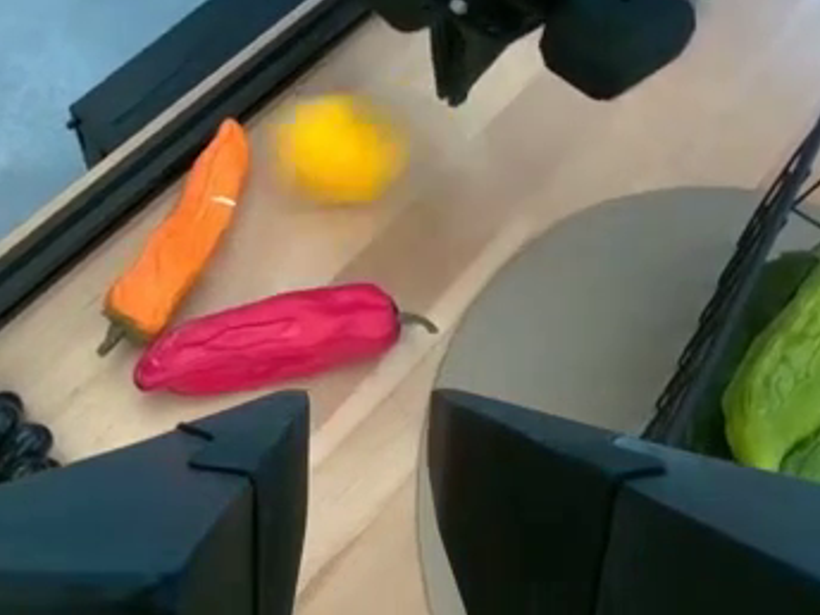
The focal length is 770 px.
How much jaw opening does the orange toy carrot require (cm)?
roughly 3.3 centimetres
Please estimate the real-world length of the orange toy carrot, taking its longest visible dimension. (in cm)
roughly 12.9 centimetres
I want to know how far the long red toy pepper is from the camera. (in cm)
roughly 35.7 centimetres
